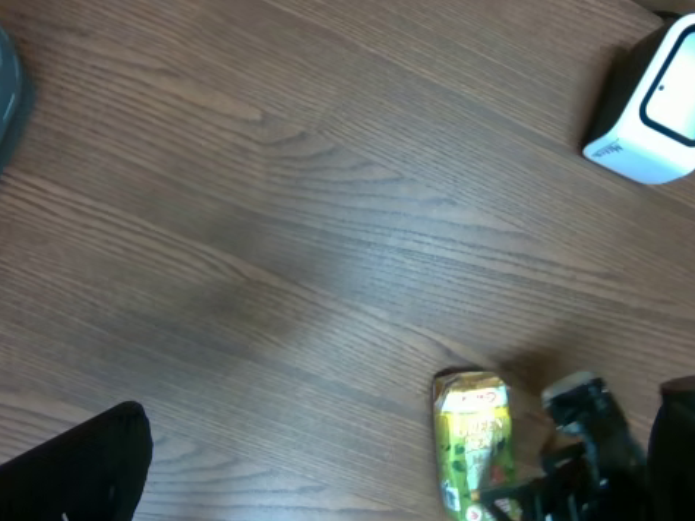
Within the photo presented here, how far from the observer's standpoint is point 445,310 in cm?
43.1

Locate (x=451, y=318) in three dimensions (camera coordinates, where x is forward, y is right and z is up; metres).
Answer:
(0.431, 0.096, -0.053)

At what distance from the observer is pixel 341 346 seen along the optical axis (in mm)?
423

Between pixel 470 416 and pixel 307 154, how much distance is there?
26.3cm

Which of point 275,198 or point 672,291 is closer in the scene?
point 275,198

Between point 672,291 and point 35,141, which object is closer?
point 35,141

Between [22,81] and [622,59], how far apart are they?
0.510 metres

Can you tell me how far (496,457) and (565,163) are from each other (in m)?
0.278

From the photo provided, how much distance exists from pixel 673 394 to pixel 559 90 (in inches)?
11.49

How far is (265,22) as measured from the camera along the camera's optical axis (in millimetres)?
410

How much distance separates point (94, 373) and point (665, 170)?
52.2 cm

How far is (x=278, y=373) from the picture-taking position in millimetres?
419

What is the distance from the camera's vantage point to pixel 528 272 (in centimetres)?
43.7

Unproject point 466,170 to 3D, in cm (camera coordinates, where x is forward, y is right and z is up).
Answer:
(42.9, 10.9, 8.3)

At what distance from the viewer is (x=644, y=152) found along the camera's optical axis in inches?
15.35

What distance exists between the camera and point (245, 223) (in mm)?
413

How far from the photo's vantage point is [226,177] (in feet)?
1.346

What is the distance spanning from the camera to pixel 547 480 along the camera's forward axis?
33.8 cm

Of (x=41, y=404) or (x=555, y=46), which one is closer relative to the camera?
(x=41, y=404)

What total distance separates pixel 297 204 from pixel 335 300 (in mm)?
90

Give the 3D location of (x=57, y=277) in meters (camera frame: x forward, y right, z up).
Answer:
(0.401, -0.231, -0.014)
